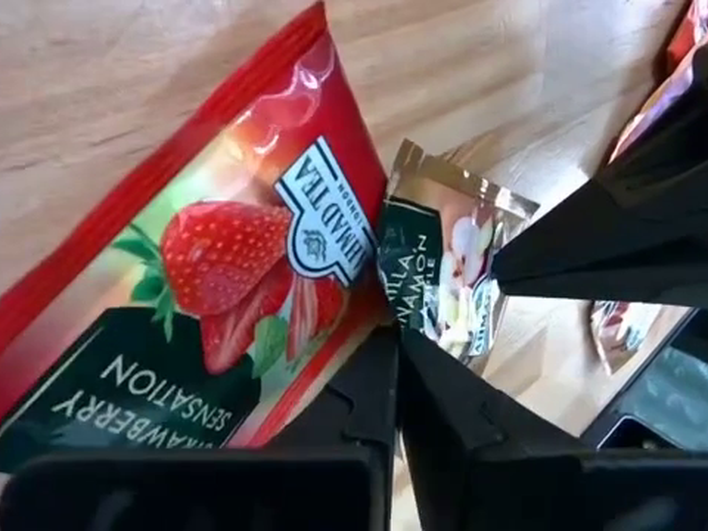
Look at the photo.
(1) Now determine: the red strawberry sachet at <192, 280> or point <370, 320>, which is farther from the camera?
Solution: point <370, 320>
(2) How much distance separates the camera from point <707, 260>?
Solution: 11.9 centimetres
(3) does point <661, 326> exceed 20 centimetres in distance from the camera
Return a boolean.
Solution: true
